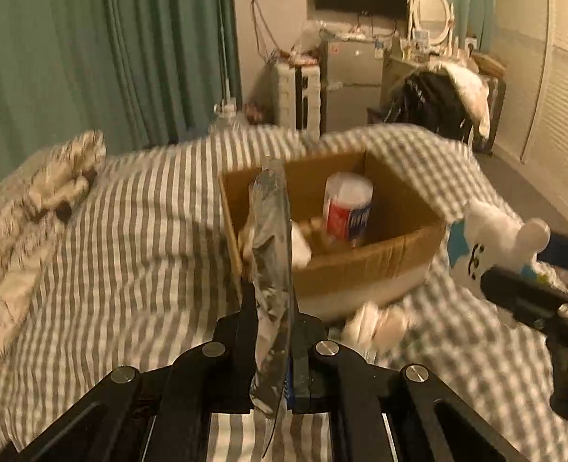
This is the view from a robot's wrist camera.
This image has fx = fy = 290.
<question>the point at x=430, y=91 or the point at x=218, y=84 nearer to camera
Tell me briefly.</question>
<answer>The point at x=430, y=91, I think.</answer>
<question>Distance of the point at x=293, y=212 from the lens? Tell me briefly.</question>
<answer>About 425mm from the camera.</answer>
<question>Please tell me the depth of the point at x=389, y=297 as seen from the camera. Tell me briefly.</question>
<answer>Roughly 302mm.</answer>
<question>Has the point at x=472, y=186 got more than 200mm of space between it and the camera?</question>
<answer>Yes</answer>
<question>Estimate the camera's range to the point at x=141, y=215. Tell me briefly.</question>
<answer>Looks like 381mm.</answer>
